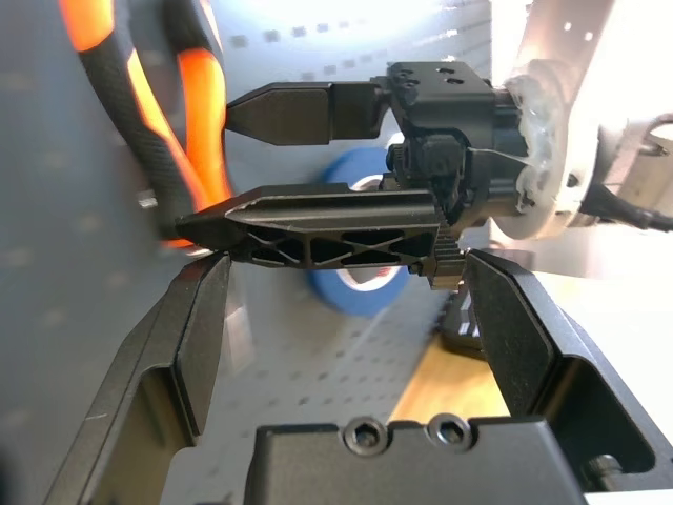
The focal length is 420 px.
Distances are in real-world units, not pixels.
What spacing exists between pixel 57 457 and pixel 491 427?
0.865 ft

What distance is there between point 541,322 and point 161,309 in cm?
8.4

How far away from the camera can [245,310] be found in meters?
0.33

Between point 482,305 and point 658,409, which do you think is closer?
point 482,305

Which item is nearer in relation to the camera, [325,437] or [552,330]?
[325,437]

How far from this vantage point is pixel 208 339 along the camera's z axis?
101 mm

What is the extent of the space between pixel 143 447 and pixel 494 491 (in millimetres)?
59

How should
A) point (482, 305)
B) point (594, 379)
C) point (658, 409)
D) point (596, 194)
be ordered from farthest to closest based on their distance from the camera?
point (658, 409)
point (596, 194)
point (482, 305)
point (594, 379)

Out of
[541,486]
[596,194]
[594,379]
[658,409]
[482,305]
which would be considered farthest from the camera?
[658,409]

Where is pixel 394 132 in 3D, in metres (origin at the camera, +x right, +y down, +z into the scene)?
(0.060, -0.125, 0.417)

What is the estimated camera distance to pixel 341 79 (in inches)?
13.95

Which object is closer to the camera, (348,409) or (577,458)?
(577,458)

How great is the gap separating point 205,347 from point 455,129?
15.5 centimetres

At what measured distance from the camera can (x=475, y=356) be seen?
0.52 metres

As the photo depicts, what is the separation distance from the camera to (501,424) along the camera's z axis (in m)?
0.06

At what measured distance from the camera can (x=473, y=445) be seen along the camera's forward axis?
0.06m

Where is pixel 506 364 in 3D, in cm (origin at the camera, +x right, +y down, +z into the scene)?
(4.3, 2.7, 10.3)

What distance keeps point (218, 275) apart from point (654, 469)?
0.10 m

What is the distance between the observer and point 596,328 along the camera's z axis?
539mm

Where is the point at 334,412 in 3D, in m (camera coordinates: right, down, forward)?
(-0.001, 0.171, 0.450)

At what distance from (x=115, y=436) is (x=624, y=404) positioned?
0.09 meters

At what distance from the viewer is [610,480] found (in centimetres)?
6.2

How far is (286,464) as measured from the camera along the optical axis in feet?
0.19
